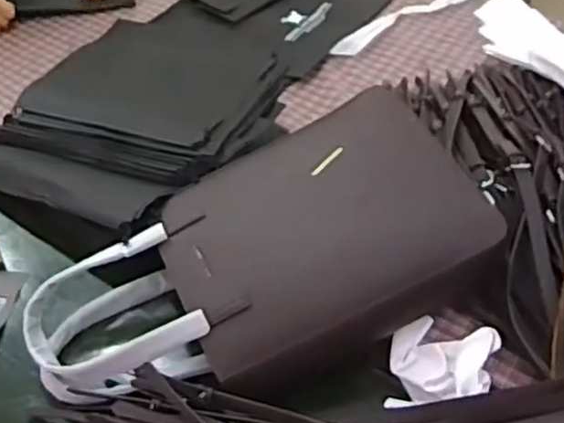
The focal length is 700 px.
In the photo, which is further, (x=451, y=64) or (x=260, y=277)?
(x=451, y=64)

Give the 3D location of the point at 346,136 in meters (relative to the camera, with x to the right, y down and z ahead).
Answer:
(0.082, -0.095, 0.910)

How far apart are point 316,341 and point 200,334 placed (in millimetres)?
130

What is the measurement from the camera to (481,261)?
85.4 cm

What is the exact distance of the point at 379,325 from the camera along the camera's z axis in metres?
0.797

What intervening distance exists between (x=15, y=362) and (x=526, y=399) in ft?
1.981

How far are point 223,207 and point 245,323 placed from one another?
0.161 metres

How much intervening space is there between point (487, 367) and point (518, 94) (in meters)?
0.477

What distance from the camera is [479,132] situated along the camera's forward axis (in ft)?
3.295

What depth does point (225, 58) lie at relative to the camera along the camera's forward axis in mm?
1215

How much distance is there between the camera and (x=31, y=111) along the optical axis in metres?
1.110

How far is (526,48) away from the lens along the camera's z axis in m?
1.170

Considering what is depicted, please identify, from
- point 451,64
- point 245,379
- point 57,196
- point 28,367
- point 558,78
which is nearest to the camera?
point 245,379

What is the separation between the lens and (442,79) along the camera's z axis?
1.176m

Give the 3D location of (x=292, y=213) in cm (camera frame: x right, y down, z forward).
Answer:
(1.3, 0.3, 84.4)

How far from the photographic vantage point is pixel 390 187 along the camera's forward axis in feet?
2.718

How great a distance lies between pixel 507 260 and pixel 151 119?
1.846ft

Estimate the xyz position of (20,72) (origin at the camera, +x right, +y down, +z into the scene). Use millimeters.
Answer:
(-453, -239, 1227)

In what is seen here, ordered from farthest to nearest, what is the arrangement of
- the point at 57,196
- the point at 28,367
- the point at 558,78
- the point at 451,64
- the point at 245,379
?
the point at 451,64, the point at 558,78, the point at 57,196, the point at 28,367, the point at 245,379

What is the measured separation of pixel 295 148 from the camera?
3.028 feet

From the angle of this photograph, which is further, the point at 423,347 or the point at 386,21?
the point at 386,21

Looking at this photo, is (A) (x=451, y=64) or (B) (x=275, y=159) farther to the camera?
(A) (x=451, y=64)

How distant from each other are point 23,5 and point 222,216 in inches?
30.57
